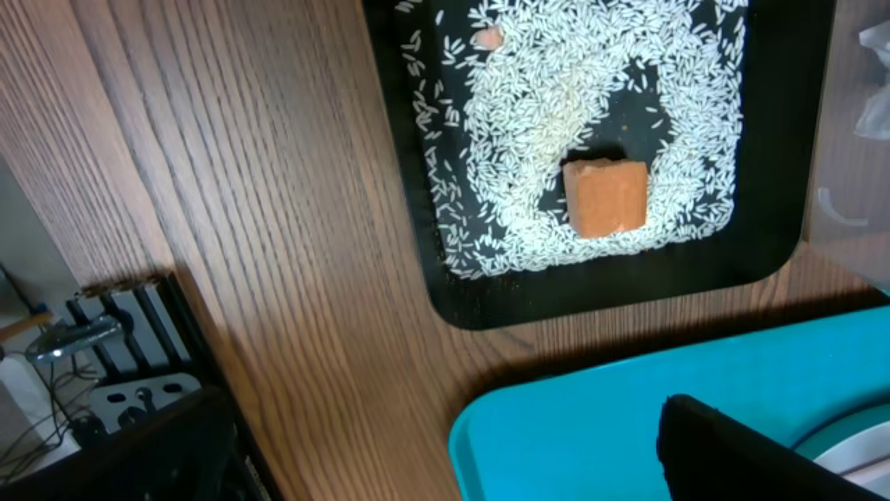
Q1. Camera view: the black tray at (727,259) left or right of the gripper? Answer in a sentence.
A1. To grasp the black tray, the jaws have to slide right.

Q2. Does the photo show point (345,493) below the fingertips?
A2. Yes.

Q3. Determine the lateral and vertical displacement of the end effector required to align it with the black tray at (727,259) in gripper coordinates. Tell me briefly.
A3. Move 6.5 inches right and 1.9 inches down.

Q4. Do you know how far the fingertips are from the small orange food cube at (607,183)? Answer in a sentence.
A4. The small orange food cube at (607,183) sits 6.5 inches from the gripper's fingertips.

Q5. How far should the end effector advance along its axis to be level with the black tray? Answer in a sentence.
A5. The fingertips would draw level with the black tray after a forward move of 6.5 inches.

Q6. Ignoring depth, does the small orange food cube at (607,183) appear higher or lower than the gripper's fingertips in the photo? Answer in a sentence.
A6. The small orange food cube at (607,183) is higher in the photo.

